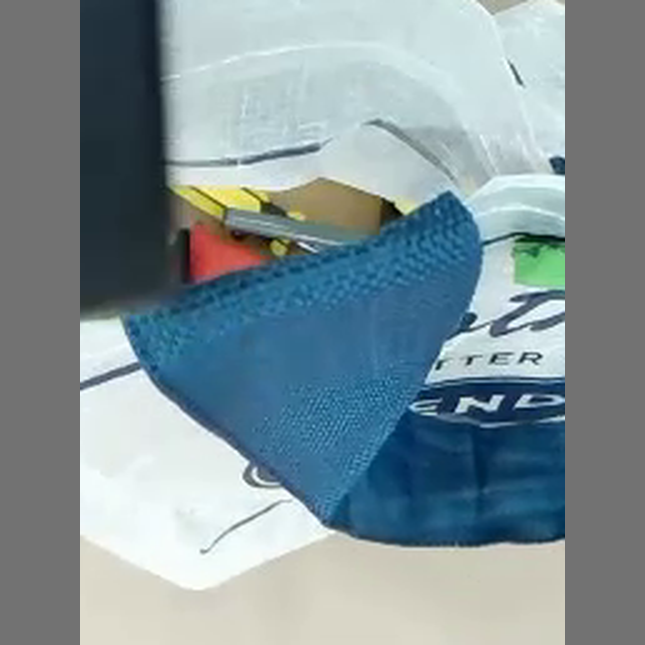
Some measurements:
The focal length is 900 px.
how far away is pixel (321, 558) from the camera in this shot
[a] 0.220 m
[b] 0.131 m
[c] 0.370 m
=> [c] 0.370 m
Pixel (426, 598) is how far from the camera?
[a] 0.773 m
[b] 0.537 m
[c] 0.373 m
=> [c] 0.373 m
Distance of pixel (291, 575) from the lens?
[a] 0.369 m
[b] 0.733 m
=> [a] 0.369 m
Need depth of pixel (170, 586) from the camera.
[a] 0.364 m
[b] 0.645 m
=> [a] 0.364 m
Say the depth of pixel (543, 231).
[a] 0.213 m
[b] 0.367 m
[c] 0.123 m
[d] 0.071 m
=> [c] 0.123 m
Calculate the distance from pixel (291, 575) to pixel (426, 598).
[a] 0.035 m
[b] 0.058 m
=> [b] 0.058 m
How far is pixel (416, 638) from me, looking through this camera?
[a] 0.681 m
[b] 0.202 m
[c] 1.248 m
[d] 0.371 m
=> [d] 0.371 m
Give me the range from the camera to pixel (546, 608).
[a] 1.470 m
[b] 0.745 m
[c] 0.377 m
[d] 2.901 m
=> [c] 0.377 m
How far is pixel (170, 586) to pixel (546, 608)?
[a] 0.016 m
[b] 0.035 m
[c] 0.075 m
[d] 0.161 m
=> [d] 0.161 m
